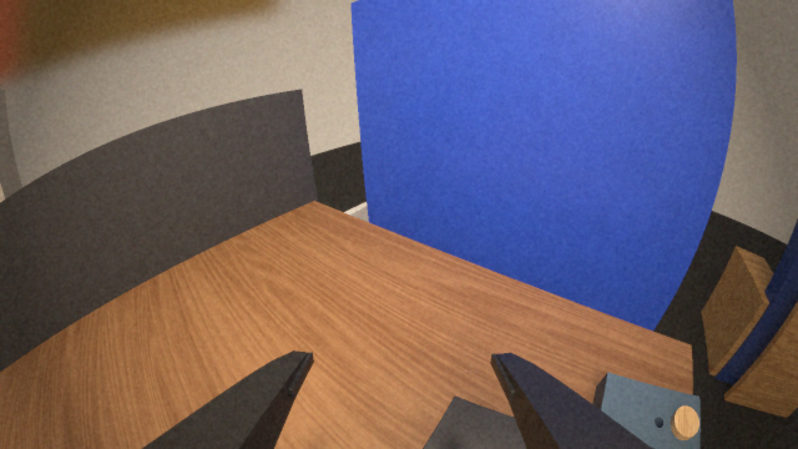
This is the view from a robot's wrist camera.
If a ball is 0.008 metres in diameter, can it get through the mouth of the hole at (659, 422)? Yes.
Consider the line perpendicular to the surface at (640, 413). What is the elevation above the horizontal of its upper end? 90 degrees.
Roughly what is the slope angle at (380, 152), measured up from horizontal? 90 degrees.
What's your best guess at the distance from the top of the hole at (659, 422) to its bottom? 0.013 metres.
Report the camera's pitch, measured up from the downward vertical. 62 degrees.
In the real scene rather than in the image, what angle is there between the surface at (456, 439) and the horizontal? 0 degrees.
